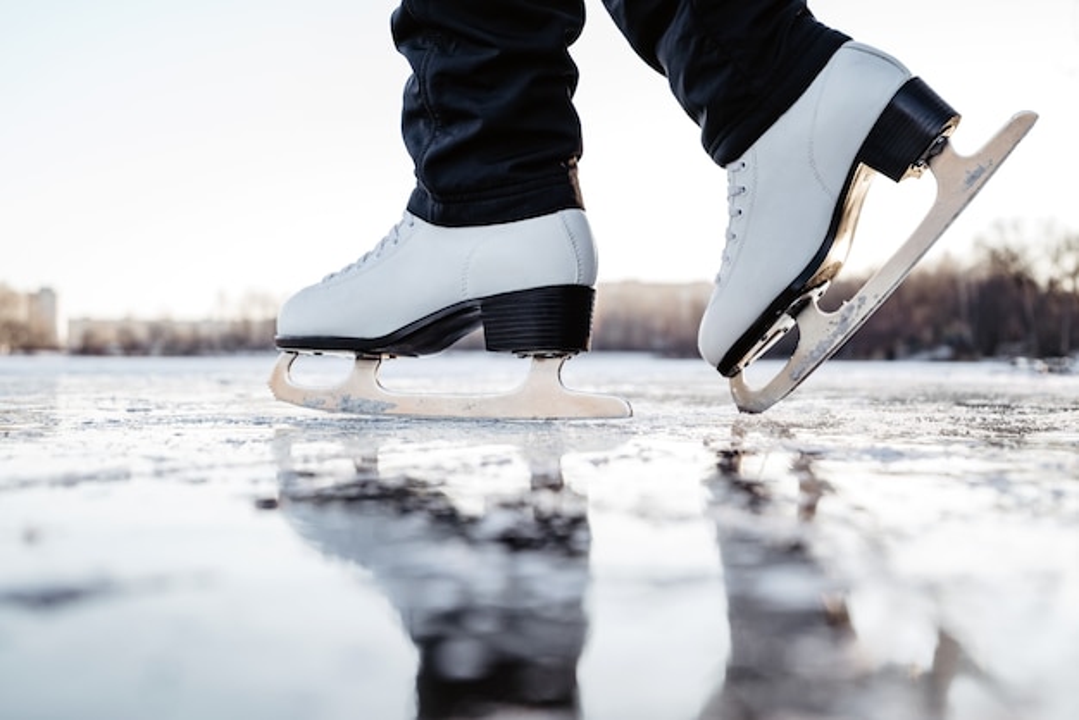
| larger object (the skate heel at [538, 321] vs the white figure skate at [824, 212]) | The white figure skate |
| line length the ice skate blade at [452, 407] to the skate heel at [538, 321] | 4.0 inches |
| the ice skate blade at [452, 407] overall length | 11.0 inches |
